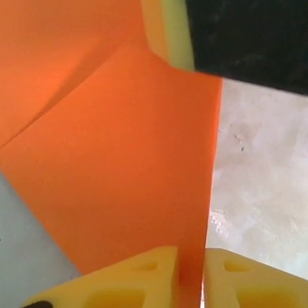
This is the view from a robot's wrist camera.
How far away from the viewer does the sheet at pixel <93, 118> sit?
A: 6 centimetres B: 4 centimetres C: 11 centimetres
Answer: C
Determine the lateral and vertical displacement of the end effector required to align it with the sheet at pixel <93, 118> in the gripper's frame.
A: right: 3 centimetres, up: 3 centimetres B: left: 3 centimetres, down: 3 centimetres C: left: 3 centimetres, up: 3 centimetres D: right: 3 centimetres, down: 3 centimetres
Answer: C
